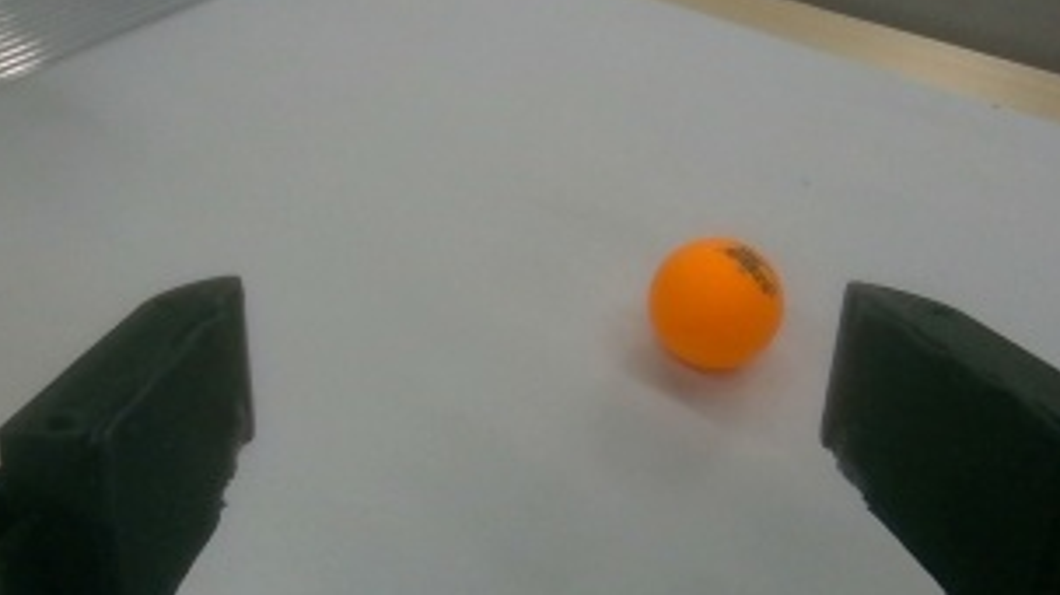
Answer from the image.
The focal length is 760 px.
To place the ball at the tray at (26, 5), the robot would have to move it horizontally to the left in the image.
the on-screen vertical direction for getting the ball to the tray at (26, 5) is up
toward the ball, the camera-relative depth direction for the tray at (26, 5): closer
